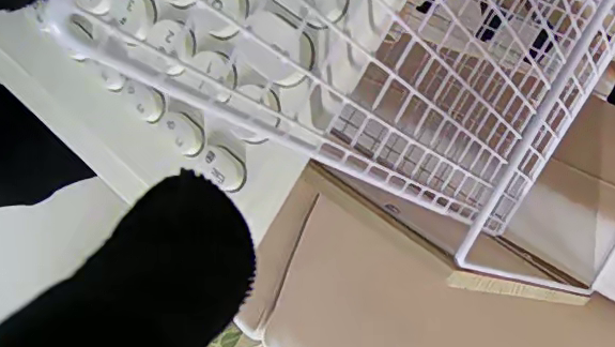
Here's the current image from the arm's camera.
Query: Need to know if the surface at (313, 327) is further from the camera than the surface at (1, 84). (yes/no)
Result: yes
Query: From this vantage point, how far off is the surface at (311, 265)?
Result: 52.5cm
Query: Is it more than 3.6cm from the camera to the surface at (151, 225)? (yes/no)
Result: yes
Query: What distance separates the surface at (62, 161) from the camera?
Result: 26.7cm
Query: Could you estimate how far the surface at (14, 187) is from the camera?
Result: 26.0cm
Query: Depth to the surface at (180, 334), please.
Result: 6.6cm
